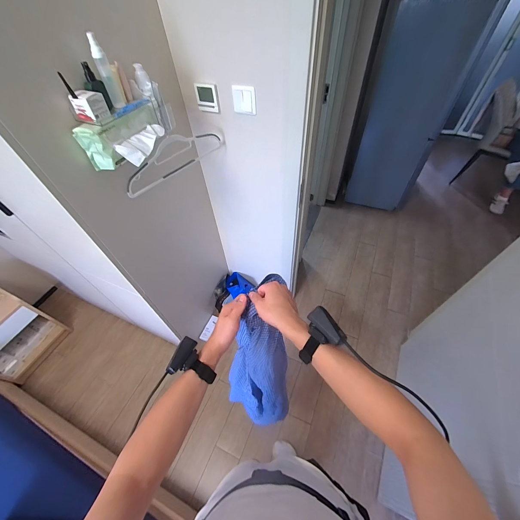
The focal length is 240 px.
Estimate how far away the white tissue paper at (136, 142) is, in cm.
68.1
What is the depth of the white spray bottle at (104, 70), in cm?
61.0
